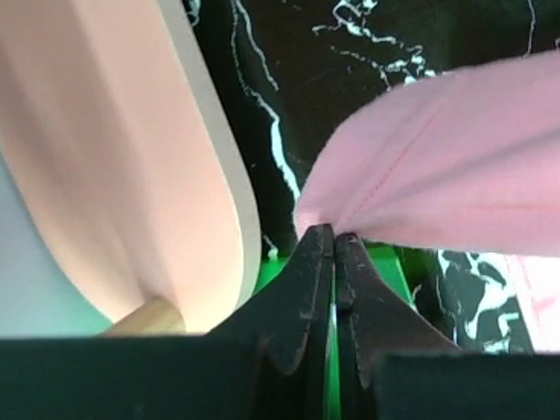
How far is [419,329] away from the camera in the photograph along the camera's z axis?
84 mm

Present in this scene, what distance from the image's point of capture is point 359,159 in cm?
16.7

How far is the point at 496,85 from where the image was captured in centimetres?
18.3

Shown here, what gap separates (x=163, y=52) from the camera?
27.0 centimetres

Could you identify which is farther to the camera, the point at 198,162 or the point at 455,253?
the point at 198,162

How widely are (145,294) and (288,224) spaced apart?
0.10m

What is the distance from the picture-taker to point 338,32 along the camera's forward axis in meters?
0.25

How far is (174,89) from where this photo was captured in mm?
275

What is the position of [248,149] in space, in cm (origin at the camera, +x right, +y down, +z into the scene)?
(-1.5, -3.1, 30.3)

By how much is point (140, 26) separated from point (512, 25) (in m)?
0.16

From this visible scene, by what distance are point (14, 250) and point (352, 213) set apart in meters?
0.30

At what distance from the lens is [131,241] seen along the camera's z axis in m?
0.34

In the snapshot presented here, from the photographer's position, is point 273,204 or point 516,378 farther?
point 273,204

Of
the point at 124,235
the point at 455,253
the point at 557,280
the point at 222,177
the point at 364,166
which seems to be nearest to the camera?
the point at 364,166

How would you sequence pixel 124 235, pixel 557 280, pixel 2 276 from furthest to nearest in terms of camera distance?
pixel 2 276 → pixel 124 235 → pixel 557 280

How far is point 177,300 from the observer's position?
33.8 cm

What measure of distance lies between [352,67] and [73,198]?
0.19 metres

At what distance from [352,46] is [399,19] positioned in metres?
0.03

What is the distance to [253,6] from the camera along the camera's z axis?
10.48 inches

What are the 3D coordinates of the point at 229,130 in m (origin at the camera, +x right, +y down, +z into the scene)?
(-0.024, -0.038, 0.284)

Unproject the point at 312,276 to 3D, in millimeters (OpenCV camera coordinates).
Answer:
(6, 12, 112)

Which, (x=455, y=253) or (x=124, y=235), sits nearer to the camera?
(x=455, y=253)

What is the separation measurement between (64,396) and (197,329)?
5.3cm
